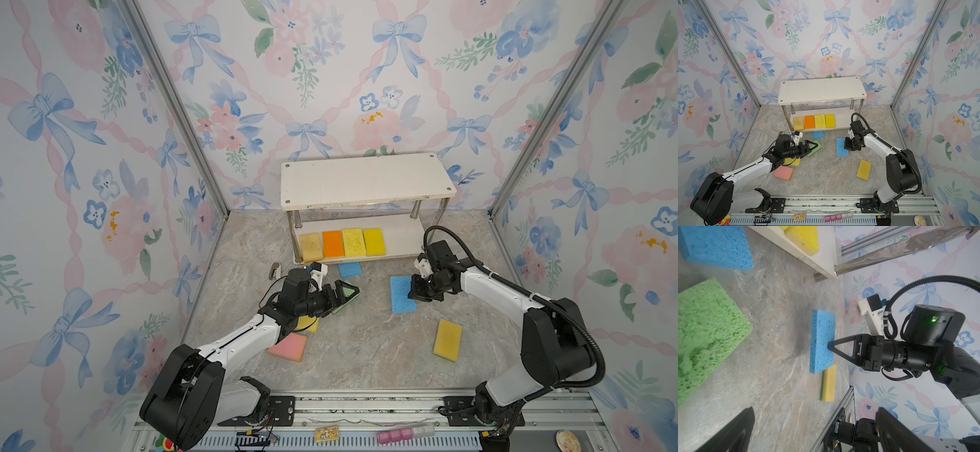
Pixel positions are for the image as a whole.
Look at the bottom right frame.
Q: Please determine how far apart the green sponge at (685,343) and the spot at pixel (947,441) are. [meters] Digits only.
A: 0.570
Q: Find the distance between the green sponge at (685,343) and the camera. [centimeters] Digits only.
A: 10.4
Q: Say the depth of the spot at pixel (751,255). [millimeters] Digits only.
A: 196
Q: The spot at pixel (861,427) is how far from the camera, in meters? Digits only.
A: 0.424
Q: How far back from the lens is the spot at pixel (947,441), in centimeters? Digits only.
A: 36.4
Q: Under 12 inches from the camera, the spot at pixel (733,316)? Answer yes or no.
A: yes
